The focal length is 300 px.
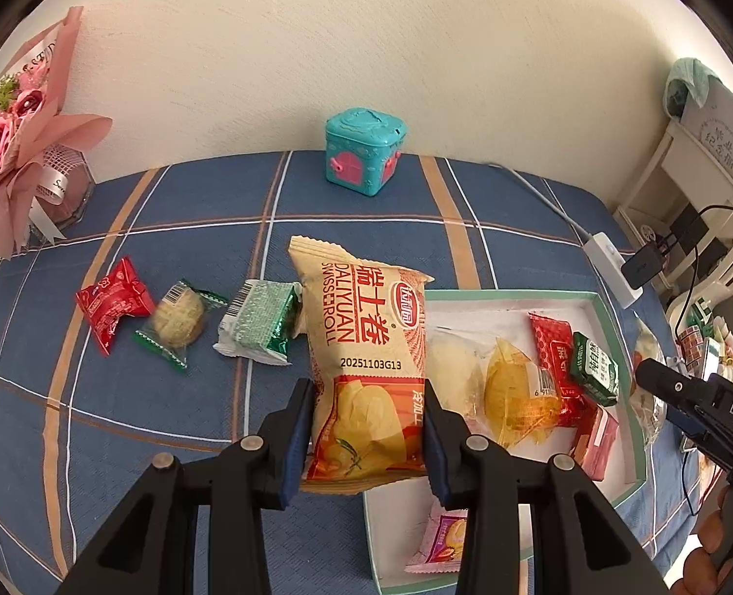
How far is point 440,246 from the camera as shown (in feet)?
1.020

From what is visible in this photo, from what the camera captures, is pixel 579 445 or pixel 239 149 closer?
pixel 579 445

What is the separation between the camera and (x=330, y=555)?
0.152 meters

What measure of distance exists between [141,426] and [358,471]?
21.5 cm

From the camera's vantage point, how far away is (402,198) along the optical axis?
35.0cm

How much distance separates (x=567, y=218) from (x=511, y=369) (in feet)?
1.157

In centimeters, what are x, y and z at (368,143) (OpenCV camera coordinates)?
(0.3, -16.2, 28.5)

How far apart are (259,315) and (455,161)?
0.382 m

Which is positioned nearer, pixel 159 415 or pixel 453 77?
pixel 159 415

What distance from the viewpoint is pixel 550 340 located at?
25.5 centimetres

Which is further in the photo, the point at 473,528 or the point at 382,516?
the point at 382,516

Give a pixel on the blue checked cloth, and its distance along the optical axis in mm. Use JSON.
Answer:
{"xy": [177, 209], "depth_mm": 309}

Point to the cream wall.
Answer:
(362, 49)

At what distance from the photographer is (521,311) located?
27.9 centimetres

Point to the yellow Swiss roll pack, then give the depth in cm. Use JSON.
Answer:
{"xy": [366, 365], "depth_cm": 9.1}

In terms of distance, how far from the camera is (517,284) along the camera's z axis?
299 mm

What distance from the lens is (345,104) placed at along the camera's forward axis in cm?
34.7

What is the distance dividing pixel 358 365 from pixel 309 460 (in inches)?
1.41

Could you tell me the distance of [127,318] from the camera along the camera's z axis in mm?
228

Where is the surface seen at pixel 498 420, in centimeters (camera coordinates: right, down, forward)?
(8.5, 7.7, 16.6)
